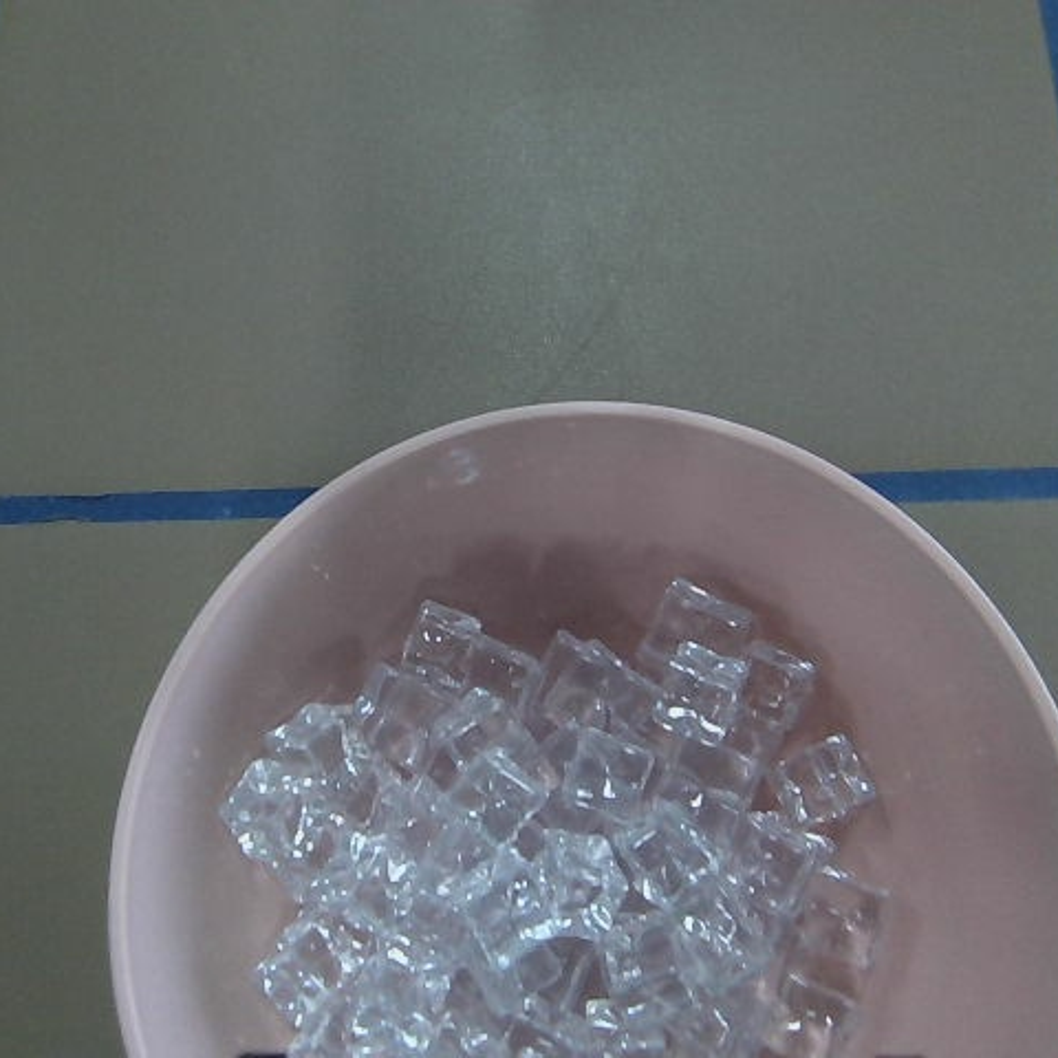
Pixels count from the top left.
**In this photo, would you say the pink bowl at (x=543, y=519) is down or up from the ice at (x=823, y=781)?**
up

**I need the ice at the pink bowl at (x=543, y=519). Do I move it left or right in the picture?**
left

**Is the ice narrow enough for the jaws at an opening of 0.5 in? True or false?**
false

